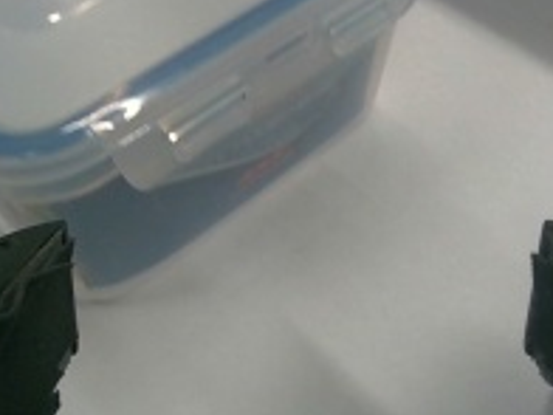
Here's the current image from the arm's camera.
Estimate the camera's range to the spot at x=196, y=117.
5 inches
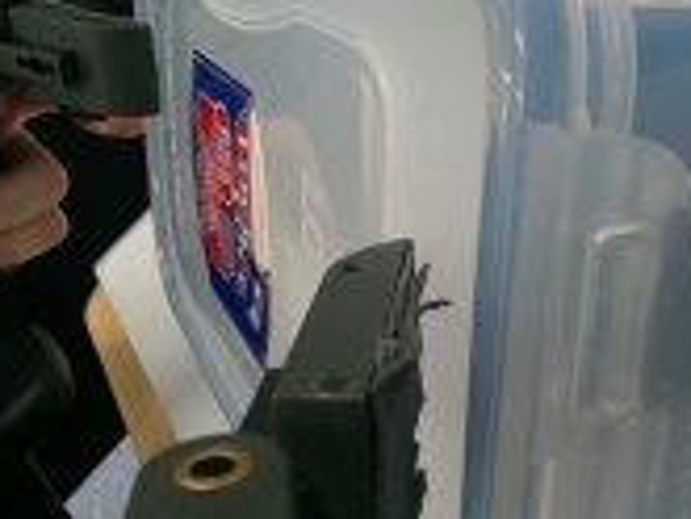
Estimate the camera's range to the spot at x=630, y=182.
3 inches
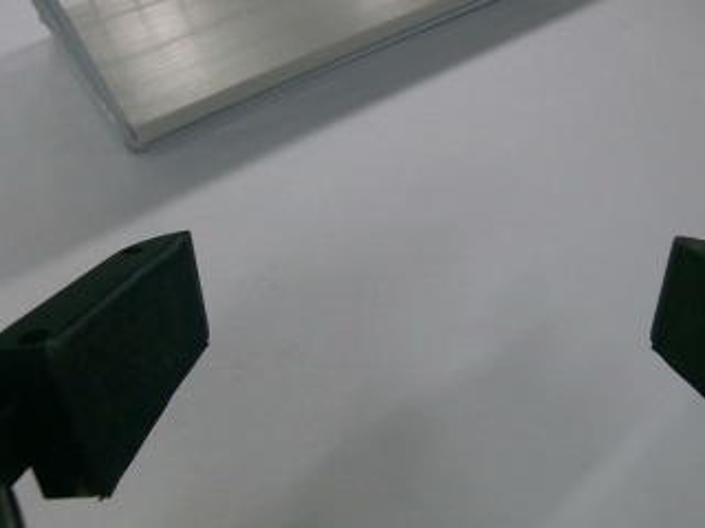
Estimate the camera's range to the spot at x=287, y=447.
6 inches
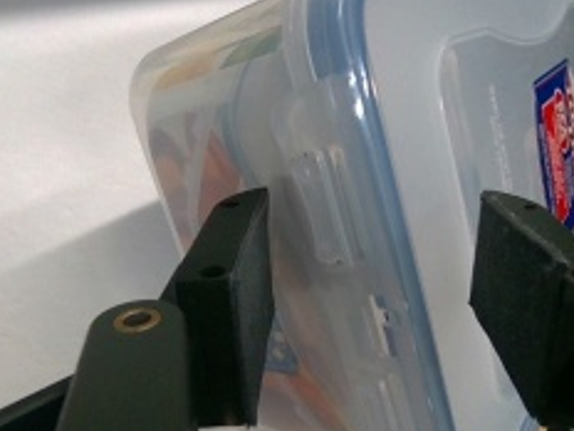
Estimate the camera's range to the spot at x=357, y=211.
4 inches
